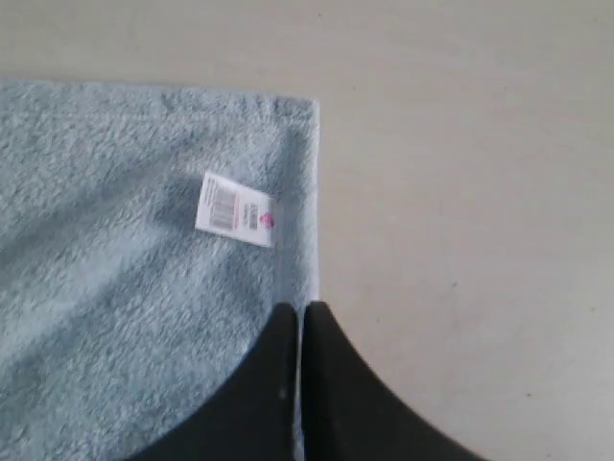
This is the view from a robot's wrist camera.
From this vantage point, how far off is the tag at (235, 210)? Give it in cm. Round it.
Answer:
It's about 23 centimeters away.
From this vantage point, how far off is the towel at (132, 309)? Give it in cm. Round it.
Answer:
It's about 21 centimeters away.
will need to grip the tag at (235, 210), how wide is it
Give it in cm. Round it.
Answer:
About 4 centimeters.
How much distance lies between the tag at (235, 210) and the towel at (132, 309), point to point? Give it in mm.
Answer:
About 64 millimeters, straight-line.
